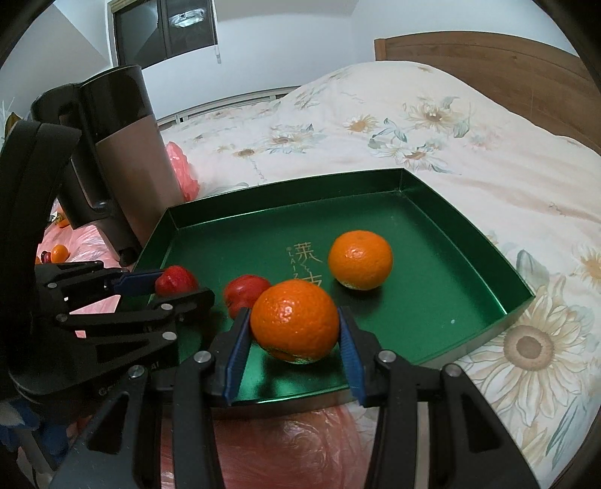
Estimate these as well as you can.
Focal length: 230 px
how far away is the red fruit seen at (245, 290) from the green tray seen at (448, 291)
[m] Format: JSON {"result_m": 0.15}
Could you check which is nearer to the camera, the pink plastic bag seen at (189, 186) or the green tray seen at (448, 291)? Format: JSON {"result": "green tray"}
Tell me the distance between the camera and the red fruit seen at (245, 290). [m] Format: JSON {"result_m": 0.14}
